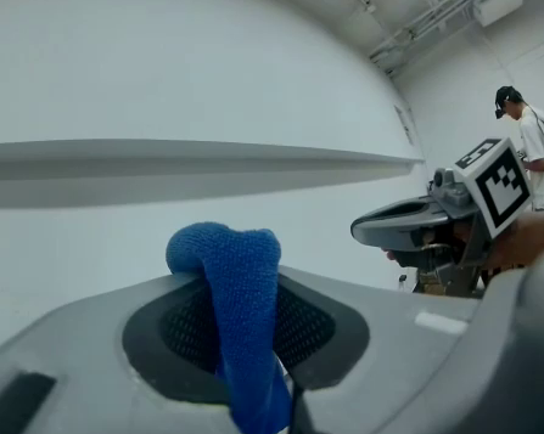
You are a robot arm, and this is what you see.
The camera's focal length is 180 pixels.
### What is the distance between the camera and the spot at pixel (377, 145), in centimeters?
about 127.7 centimeters

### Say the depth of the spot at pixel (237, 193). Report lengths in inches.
about 28.7 inches

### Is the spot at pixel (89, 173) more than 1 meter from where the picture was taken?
nope

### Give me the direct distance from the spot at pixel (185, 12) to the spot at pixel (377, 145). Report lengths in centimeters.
about 151.6 centimeters

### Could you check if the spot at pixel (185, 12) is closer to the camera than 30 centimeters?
nope

